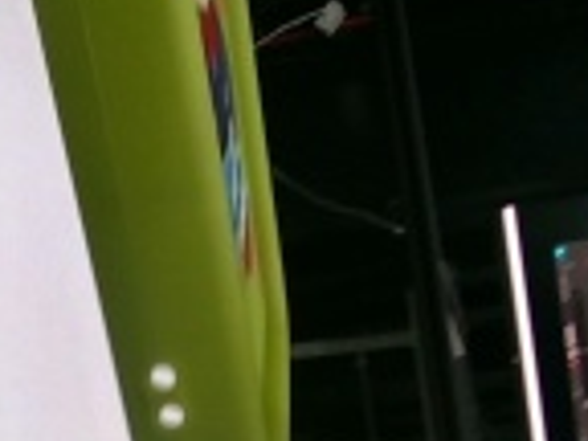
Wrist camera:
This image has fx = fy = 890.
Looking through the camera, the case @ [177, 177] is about 0.08 m away.
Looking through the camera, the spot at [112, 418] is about 0.30 m away.
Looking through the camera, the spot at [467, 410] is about 1.08 m away.
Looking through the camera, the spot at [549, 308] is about 1.29 m away.
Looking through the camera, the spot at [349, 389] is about 1.72 m away.
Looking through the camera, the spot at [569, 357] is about 1.28 m away.
